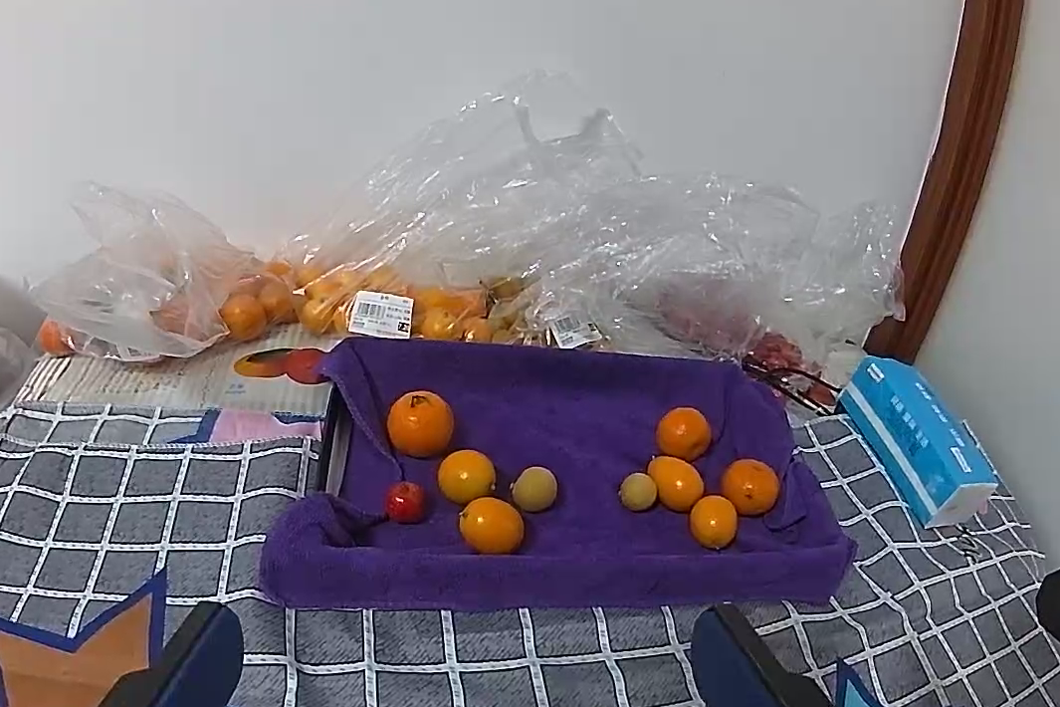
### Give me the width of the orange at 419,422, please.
4.3 centimeters

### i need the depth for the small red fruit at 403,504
35.2 centimeters

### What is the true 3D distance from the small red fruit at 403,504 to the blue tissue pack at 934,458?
41.0 centimeters

